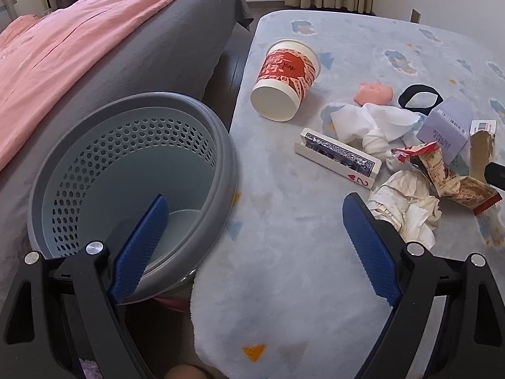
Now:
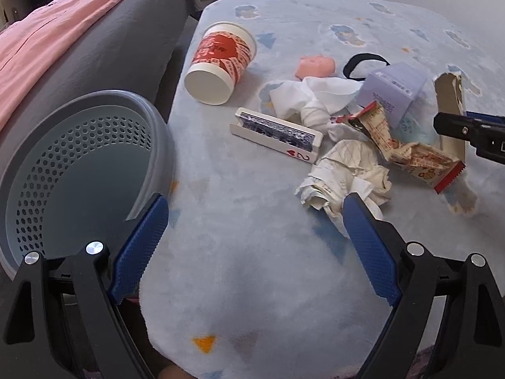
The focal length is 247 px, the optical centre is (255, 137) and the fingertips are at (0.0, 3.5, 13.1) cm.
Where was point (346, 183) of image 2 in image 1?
[404, 210]
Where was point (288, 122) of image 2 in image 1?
[351, 148]
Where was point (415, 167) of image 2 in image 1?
[460, 198]
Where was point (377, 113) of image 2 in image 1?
[436, 154]
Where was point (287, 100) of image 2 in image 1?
[349, 125]
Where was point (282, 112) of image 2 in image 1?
[344, 136]
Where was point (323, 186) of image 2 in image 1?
[385, 210]
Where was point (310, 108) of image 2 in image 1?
[373, 136]
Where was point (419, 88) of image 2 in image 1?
[470, 126]
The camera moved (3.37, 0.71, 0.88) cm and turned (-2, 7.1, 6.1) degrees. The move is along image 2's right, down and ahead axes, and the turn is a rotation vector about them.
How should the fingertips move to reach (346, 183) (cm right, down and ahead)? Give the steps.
In image 1: (404, 210)
Lens distortion: too large to triangulate
Depth by eye ≈ 16.3 cm
Right of the camera ≈ 6.4 cm
Down from the camera ≈ 3.3 cm
From the fingertips = (right, down, depth) − fingertips = (6.4, 3.3, 16.3) − (0.0, 3.5, 13.1) = (6.4, -0.2, 3.2) cm
Between the fingers? no
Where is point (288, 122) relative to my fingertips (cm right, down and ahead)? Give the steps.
In image 1: (351, 148)
Lens distortion: too large to triangulate
Depth by eye ≈ 23.0 cm
Right of the camera = (x − centre x) × depth / focal length = (288 − 255) × 23.0 / 247 = 3.1 cm
Down from the camera = (y − centre y) × depth / focal length = (122 − 137) × 23.0 / 247 = -1.4 cm
From the fingertips = (right, down, depth) − fingertips = (3.1, -1.4, 23.0) − (0.0, 3.5, 13.1) = (3.1, -4.9, 9.9) cm
Between the fingers? no
